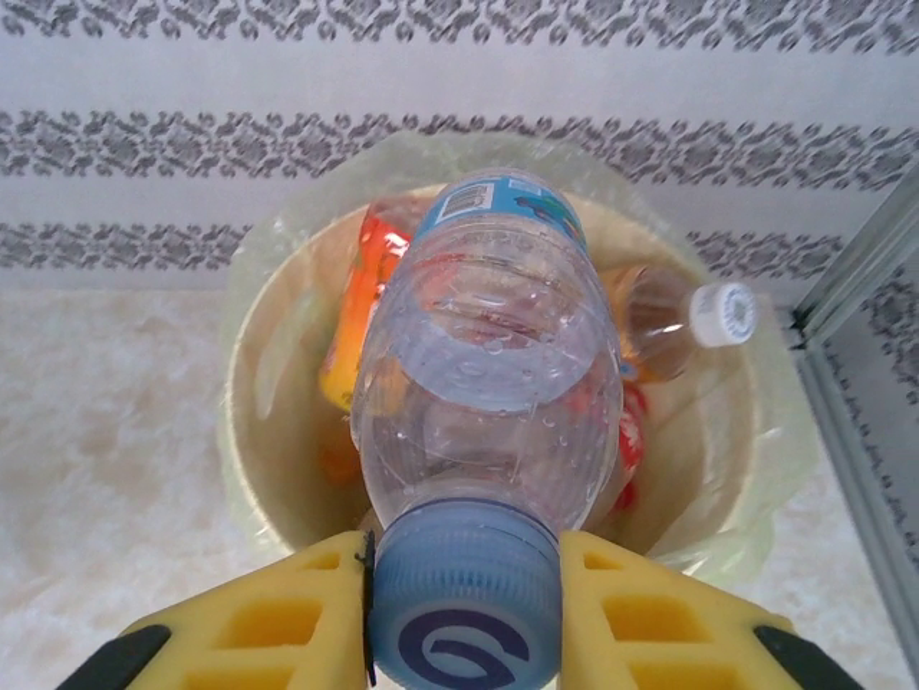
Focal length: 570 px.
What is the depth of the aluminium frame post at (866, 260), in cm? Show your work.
Real size ≈ 5.3 cm
Edges: (848, 245), (888, 278)
Size in the image = √((888 − 848)² + (278 − 245)²) = 52 px
Depth = focal length × real size / size in the image = 570 × 5.3 / 52 = 58.1 cm
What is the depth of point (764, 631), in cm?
6.2
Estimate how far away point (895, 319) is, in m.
0.590
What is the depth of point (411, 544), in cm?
8.1
